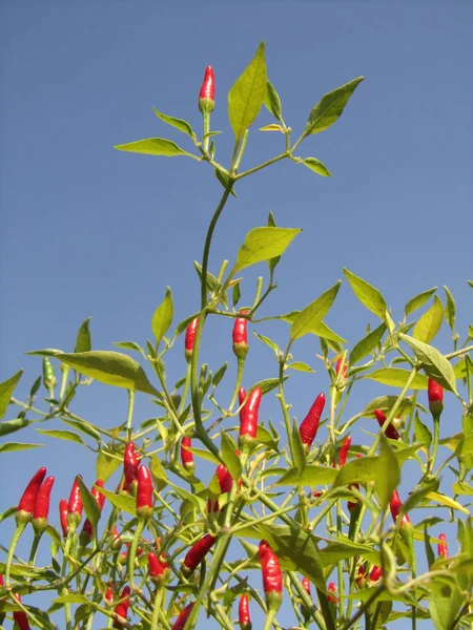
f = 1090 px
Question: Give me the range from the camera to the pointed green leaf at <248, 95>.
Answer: Depth: 48.2 cm.

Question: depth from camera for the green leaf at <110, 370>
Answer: Roughly 50.9 cm from the viewpoint.

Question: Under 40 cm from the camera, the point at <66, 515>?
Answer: no

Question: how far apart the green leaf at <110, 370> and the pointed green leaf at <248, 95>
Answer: My estimate is 14.2 cm.

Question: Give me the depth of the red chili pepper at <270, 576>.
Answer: About 46.6 cm.

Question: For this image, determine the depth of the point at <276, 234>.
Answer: 50.2 cm.

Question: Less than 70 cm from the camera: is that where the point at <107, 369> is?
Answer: yes

